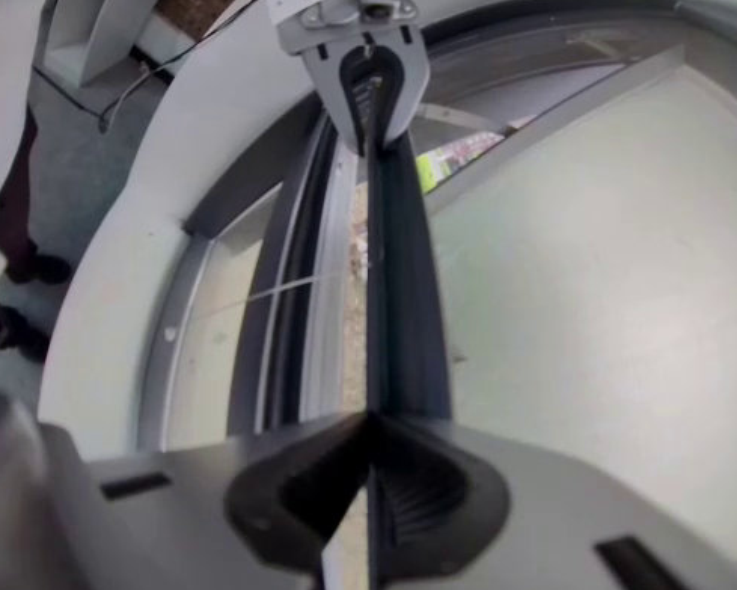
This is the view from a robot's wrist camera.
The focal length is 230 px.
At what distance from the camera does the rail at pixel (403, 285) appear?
About 13.6cm.
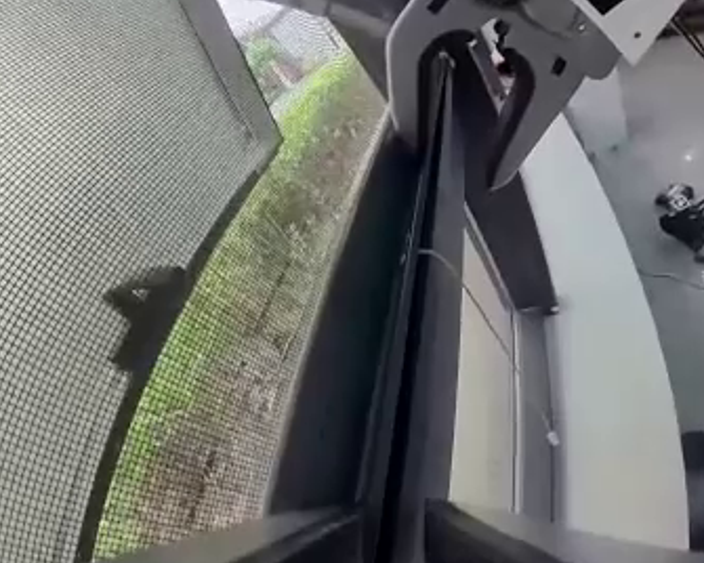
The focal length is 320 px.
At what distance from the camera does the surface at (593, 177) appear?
About 103.4cm.
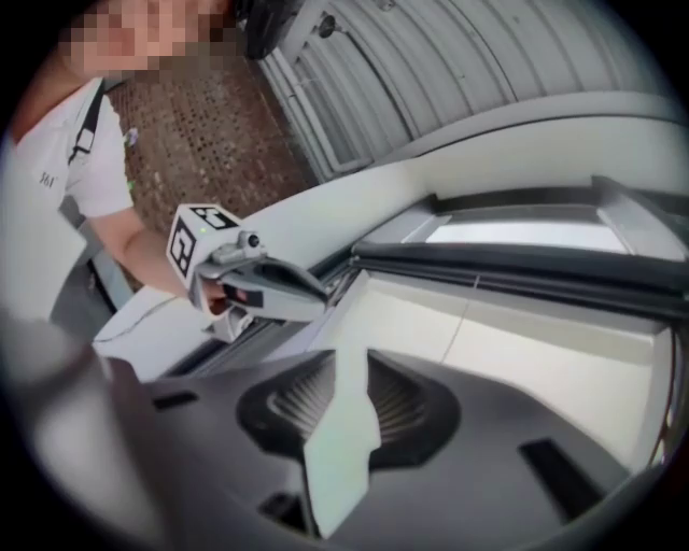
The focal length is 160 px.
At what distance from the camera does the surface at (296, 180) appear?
About 157.4cm.
